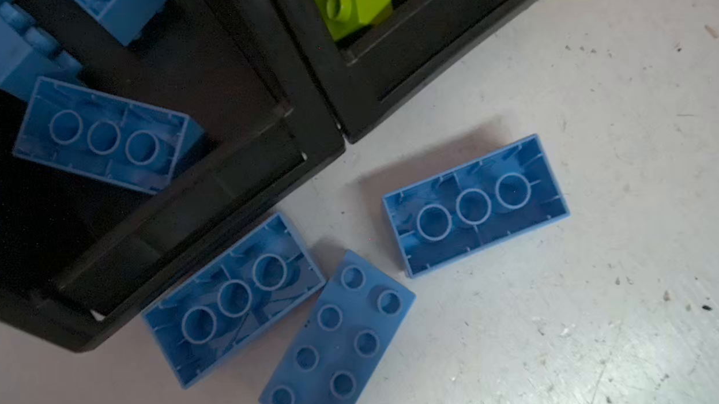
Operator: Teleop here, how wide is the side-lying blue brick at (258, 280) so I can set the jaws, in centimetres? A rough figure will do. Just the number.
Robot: 3
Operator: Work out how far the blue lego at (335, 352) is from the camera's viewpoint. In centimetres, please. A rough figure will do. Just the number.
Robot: 14
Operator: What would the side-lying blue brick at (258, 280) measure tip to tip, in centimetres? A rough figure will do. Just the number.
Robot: 6
